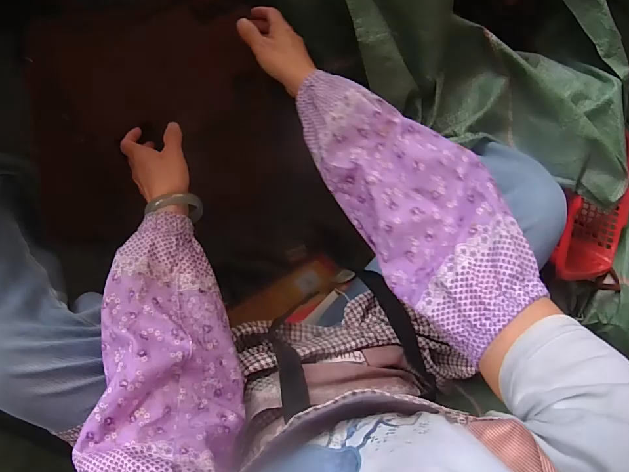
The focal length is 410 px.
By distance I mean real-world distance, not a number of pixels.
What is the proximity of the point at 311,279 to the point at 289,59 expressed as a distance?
40.7 centimetres

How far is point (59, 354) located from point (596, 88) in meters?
0.902

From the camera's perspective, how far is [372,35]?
45.3 cm

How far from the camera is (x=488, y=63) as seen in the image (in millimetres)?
589

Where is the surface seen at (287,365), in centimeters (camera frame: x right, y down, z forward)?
(-2.3, 11.8, 35.7)

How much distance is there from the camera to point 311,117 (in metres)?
0.366

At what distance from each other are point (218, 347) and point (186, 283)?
0.200ft

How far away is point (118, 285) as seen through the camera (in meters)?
0.304

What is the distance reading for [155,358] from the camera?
0.277 meters

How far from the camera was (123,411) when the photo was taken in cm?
26.0

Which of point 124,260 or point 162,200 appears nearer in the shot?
point 124,260

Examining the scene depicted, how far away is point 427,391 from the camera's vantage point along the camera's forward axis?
1.399 ft

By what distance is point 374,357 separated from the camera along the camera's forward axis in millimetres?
397

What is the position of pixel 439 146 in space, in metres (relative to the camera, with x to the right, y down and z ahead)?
(0.105, -0.073, 0.320)

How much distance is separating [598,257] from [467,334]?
1.007m

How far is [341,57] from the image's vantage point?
0.569 m

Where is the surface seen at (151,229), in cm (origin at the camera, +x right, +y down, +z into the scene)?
(-14.1, -0.6, 33.0)

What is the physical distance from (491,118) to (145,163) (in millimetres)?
482

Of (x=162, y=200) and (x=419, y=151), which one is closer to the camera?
(x=419, y=151)

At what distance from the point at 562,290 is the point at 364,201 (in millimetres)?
843
